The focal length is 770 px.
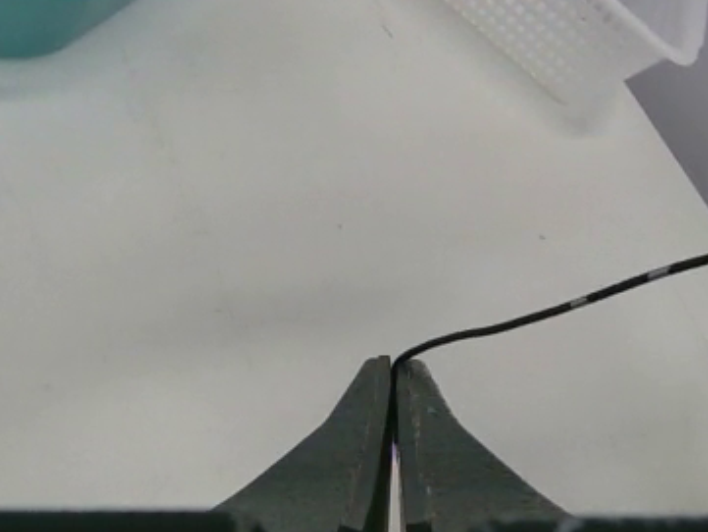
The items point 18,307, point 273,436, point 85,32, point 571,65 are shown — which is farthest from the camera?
point 571,65

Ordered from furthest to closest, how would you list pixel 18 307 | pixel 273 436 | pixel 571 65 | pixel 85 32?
pixel 571 65 > pixel 85 32 > pixel 273 436 > pixel 18 307

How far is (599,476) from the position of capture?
0.435 m

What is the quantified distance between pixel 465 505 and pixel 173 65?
0.394m

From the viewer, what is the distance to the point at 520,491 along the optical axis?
83 mm

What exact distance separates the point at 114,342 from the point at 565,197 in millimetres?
365

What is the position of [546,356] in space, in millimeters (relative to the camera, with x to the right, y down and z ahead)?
(118, 55, 464)

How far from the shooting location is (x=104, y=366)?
1.052ft

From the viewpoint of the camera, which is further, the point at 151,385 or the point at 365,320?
the point at 365,320

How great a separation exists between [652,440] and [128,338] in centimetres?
32.9

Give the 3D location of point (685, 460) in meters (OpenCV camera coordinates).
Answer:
(0.215, 0.126, 0.482)

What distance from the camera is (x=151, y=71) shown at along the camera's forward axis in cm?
42.1

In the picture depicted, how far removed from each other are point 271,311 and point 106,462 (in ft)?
0.359

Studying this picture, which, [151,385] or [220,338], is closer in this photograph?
[151,385]

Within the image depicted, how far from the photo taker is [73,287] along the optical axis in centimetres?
33.2

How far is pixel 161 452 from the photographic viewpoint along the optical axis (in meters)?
0.313

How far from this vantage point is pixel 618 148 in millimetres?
655

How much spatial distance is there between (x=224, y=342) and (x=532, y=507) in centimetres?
28.9

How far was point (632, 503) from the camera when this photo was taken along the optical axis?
43.6 cm

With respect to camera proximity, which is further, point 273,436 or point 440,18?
point 440,18

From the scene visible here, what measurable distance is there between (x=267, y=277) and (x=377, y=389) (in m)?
0.264

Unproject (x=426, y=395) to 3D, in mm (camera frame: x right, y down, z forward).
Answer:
(12, 21, 121)

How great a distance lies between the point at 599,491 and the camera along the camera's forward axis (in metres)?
0.428
